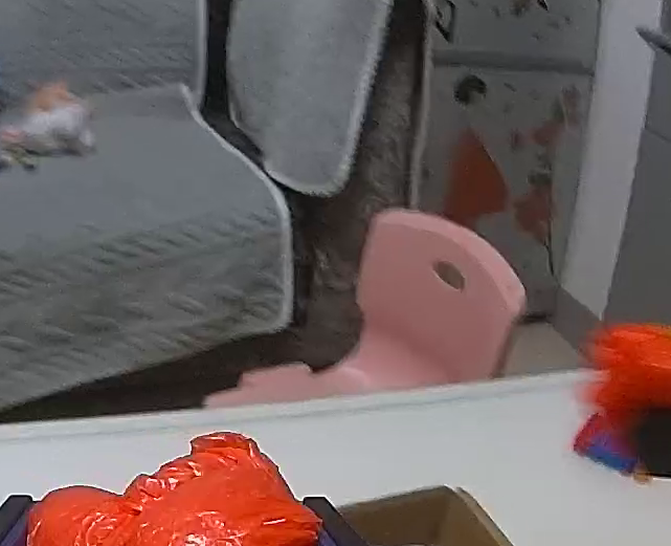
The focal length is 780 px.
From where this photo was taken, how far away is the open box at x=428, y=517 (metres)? 0.44 m
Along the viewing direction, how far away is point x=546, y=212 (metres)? 1.65 m
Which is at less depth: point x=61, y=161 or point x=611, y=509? Point x=611, y=509
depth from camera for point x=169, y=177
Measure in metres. 1.23 m
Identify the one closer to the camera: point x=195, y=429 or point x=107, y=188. Point x=195, y=429
